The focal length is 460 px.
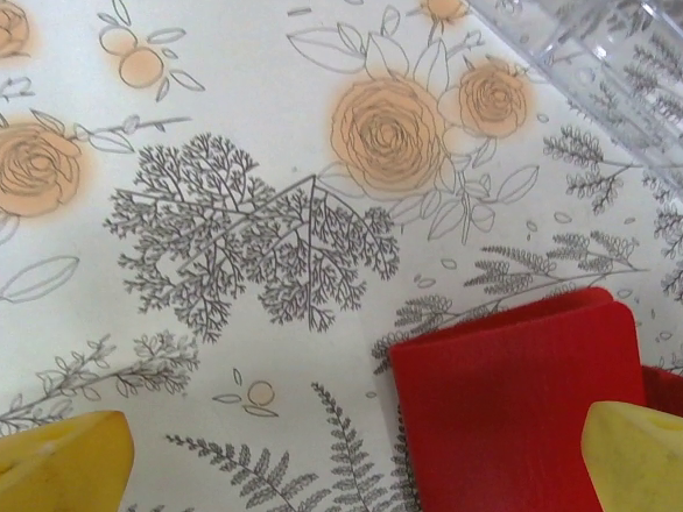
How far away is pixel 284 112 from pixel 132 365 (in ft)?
0.29

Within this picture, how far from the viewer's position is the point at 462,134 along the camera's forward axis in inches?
6.11

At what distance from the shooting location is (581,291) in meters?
0.16

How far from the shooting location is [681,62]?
0.590 ft

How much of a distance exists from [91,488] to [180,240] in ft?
0.23

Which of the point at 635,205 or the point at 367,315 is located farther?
the point at 635,205

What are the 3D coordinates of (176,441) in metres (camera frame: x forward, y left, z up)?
(0.127, 0.046, -0.052)

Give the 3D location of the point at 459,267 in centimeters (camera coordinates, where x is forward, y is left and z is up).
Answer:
(15.0, -3.9, -0.4)

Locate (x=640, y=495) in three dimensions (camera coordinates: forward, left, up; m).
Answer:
(0.075, -0.051, -0.041)

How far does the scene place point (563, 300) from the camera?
0.511 feet

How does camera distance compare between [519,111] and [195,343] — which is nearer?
[195,343]

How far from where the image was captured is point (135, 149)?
0.13m

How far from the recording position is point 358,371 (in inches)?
5.50

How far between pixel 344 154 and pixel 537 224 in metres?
0.07

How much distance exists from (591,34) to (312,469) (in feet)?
0.60

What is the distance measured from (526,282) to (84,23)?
159mm

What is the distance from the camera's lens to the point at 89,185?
128 millimetres

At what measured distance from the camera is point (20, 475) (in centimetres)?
6.7

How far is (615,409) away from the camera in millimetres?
83

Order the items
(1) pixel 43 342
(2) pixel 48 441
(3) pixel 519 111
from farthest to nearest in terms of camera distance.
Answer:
(3) pixel 519 111 → (1) pixel 43 342 → (2) pixel 48 441

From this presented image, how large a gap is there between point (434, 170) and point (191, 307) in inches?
3.48

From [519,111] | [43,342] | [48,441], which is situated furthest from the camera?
[519,111]

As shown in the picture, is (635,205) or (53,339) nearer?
(53,339)
